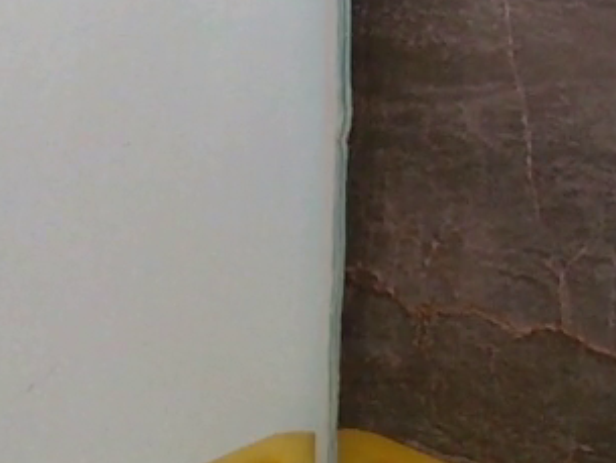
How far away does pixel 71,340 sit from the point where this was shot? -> 4.9 in
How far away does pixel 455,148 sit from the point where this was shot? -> 4.3 in
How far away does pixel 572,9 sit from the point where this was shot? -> 4.1 in
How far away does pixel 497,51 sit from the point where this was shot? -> 4.3 in
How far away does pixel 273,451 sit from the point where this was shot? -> 3.4 in
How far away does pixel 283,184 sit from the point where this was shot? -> 4.5 in
